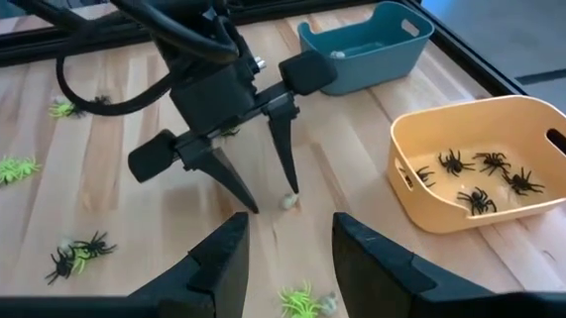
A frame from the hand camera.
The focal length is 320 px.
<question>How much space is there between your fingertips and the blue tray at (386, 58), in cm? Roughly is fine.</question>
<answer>33 cm</answer>
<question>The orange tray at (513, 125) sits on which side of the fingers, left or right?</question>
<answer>Right</answer>
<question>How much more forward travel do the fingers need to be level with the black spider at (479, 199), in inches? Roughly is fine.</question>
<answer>7 in</answer>
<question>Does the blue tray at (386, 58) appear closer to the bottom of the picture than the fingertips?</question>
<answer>No</answer>
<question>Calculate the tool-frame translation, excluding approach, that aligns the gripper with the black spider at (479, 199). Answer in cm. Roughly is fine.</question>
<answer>18 cm right; 7 cm down</answer>
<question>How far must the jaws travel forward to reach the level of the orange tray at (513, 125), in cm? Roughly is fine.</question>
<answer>21 cm</answer>
